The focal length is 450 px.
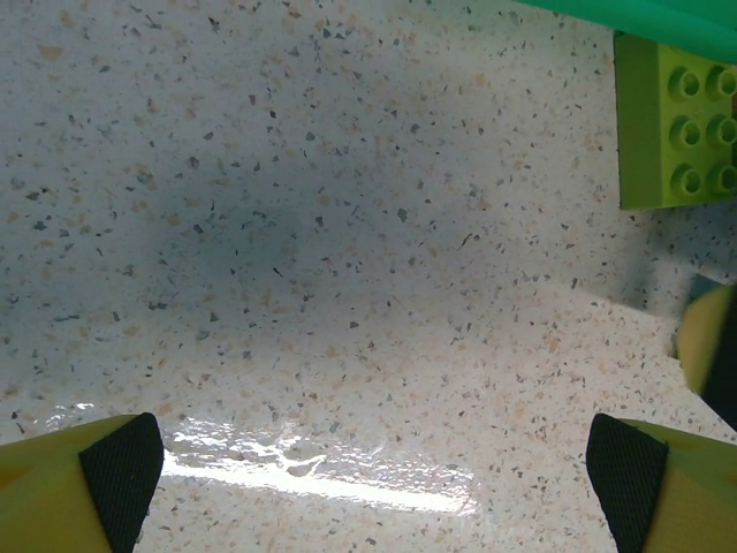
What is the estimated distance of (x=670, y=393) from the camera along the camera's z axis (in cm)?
18.5

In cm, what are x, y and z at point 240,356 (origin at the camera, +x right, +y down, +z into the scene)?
(-4.0, 2.5, 14.0)

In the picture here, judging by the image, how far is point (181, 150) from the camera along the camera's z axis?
0.13 meters

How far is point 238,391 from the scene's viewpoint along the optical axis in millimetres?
141

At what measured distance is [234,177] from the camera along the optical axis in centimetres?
13.5

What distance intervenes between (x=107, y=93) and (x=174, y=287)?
0.188 feet

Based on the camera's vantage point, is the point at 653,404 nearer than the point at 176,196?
No

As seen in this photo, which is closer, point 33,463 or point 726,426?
point 33,463

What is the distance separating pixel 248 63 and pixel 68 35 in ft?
0.16

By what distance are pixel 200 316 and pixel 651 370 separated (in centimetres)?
17.5

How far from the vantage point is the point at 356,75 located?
14.2 centimetres

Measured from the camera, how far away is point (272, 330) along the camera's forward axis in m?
0.14

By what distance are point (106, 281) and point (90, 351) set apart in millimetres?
21

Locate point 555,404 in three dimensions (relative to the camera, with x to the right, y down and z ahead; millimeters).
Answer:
(72, 50, 171)

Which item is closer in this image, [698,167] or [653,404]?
[698,167]

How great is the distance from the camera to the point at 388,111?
0.14m

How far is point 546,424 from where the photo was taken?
171 millimetres

